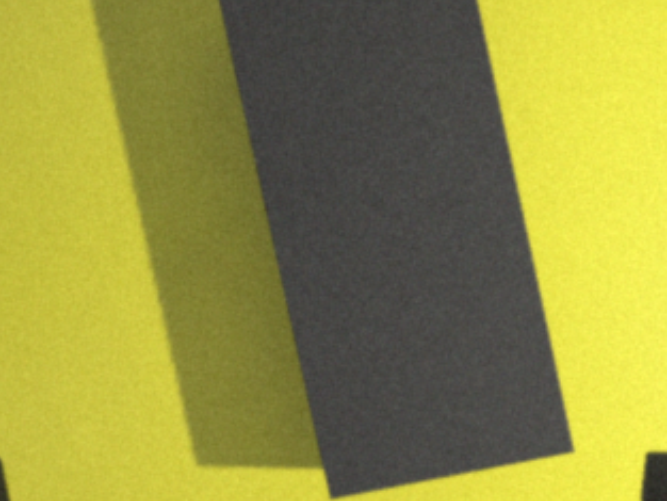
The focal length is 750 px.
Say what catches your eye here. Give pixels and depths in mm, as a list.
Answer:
- box (395, 212): 253 mm

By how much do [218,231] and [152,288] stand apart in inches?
1.38

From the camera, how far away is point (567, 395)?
0.914 feet

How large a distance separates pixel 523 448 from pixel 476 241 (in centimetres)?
7.2

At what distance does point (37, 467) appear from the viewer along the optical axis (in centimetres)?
31.2

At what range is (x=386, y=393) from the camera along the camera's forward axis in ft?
0.839

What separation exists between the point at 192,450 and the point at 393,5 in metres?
0.185

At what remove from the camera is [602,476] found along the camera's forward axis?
0.277m

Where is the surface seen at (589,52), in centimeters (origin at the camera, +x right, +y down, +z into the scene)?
(9.5, -7.4, 27.4)

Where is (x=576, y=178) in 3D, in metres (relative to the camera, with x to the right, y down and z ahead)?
(0.091, -0.027, 0.276)

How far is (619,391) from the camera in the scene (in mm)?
276

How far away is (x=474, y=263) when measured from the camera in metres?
0.250

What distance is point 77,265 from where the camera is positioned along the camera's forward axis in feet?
1.005

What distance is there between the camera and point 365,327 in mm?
256
